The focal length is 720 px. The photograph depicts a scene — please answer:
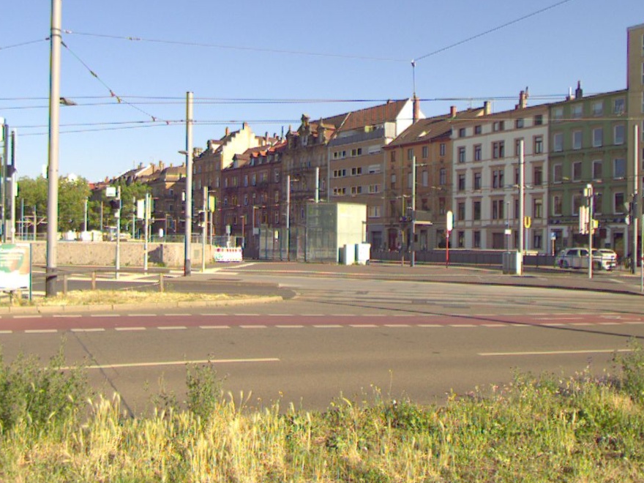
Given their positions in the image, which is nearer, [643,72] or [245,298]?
[245,298]

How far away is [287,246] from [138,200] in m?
36.7

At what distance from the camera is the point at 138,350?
902 centimetres

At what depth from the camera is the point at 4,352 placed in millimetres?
8635

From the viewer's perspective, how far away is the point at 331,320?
511 inches

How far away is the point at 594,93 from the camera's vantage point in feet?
256

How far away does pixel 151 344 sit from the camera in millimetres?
9420

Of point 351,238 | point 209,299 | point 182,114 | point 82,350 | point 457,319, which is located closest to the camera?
point 82,350

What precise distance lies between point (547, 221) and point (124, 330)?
77038 millimetres

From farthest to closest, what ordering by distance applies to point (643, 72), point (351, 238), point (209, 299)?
point (643, 72) > point (351, 238) > point (209, 299)

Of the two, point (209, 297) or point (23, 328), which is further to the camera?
point (209, 297)

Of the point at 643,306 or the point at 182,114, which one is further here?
the point at 182,114

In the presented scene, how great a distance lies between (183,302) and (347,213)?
3752 cm

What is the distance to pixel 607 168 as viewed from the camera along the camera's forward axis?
76.9 meters

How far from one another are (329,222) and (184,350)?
42.2 metres

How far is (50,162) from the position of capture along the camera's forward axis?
17.1 meters

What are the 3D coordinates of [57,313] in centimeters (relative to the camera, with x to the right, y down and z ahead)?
(-461, 121, 1217)

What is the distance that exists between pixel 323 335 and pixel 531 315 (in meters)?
5.91

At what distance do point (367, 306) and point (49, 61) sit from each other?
31.3 feet

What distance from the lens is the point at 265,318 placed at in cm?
1250

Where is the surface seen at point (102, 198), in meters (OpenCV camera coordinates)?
(-8.51, -1.57, 27.03)

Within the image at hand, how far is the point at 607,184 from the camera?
76603 millimetres

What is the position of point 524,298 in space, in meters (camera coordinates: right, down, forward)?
(5.31, 1.46, 19.79)
